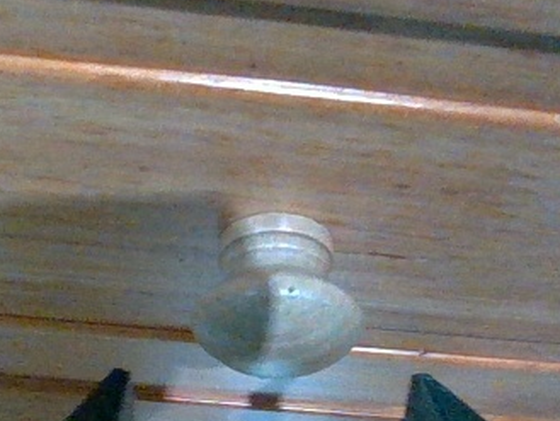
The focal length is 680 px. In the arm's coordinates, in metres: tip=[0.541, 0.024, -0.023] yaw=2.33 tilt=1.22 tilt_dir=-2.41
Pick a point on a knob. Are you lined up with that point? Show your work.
Knob: pixel (276, 302)
Going straight down, the gripper lands at: (266, 398)
Error right in the picture ≈ -0.002 m
Error up in the picture ≈ 0.004 m
Picture right, in the arm's axes = (cos(yaw), sin(yaw)) = (cos(2.33), sin(2.33)) = (-0.688, 0.725)
Picture up, in the arm's axes = (-sin(yaw), cos(yaw)) = (-0.725, -0.688)
Move = error right · picture right + error up · picture up = -0.002 · (-0.688, 0.725) + 0.004 · (-0.725, -0.688) = (-0.002, -0.004) m
Goal = tip + move = (0.541, 0.024) + (-0.002, -0.004) = (0.539, 0.020) m
Distance to move = √((-0.002)² + (-0.004)²) = 0.004 m
Lined up (within 0.02 m)? 0.004 < 0.02, so yes
